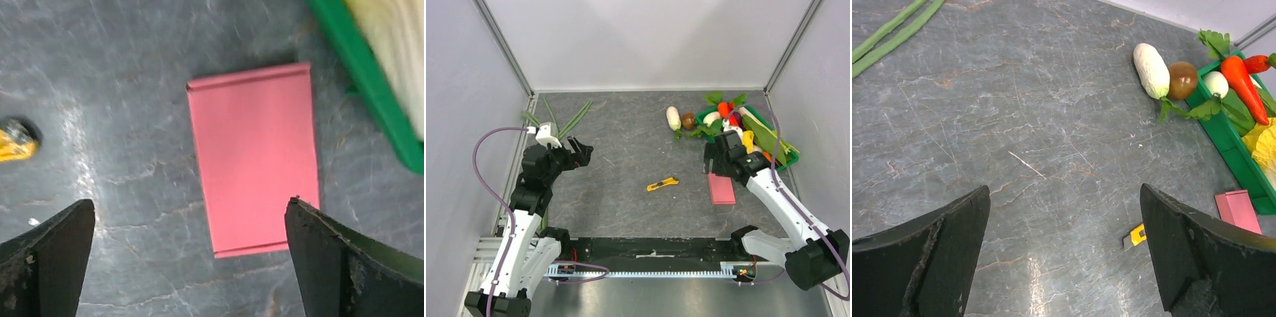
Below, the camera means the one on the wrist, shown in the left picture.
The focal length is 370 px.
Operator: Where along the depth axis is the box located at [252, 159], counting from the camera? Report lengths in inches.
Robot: 10.0 in
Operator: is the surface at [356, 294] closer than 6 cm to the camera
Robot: no
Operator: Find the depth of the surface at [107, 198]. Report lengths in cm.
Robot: 28.5 cm
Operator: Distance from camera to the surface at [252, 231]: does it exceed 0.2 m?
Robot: yes
